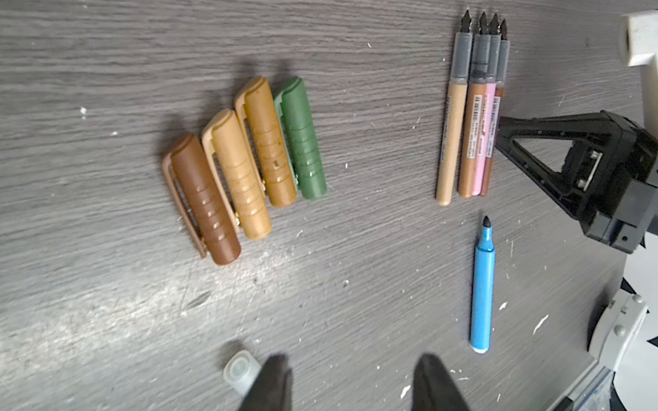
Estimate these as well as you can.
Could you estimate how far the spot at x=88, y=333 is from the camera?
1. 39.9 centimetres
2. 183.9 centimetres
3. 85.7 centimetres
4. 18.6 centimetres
4. 18.6 centimetres
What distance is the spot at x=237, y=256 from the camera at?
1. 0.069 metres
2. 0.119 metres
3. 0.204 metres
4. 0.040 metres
3. 0.204 metres
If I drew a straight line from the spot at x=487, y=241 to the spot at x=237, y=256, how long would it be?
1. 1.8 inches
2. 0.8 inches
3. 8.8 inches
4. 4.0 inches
3. 8.8 inches
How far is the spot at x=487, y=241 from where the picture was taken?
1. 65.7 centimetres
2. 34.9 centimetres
2. 34.9 centimetres
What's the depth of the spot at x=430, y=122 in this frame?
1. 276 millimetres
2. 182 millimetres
1. 276 millimetres
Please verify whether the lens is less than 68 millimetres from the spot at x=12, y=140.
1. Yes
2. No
2. No
